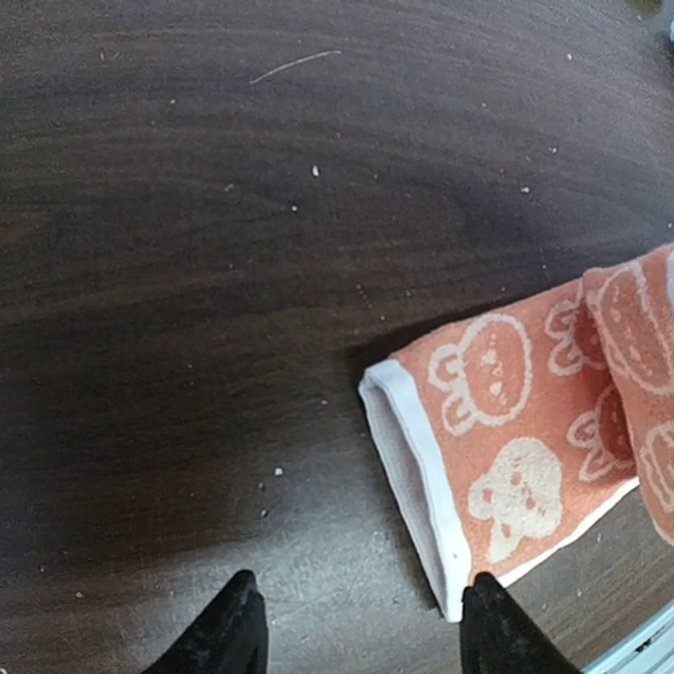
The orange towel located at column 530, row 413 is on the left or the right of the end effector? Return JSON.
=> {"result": "right"}
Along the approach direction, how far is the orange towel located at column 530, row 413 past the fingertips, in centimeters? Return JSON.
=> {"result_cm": 12.0}
